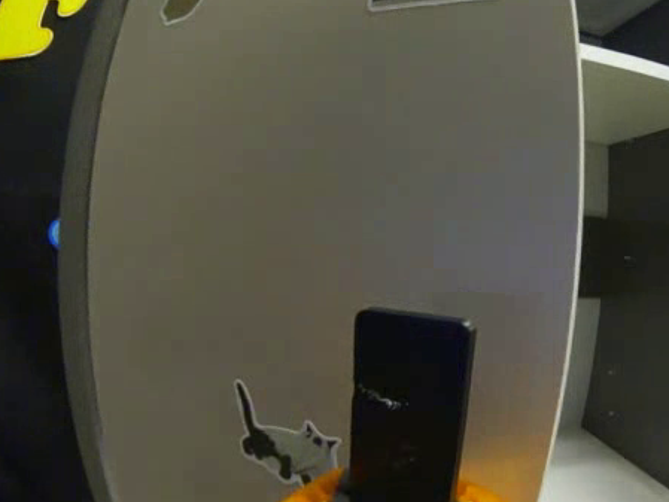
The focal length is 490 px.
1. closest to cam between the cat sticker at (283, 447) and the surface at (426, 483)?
surface at (426, 483)
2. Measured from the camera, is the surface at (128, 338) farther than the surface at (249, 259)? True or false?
True.
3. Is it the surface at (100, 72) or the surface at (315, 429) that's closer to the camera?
surface at (315, 429)
